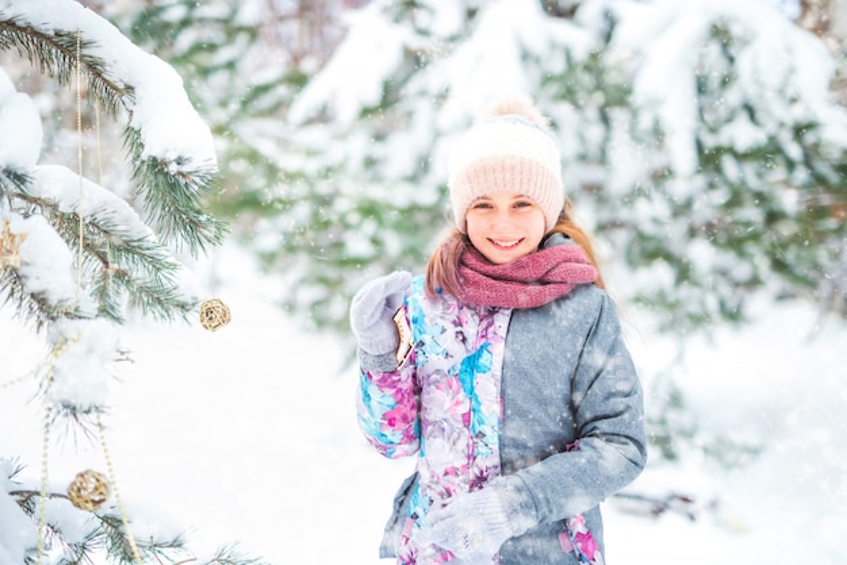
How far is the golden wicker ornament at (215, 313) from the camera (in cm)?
129.9
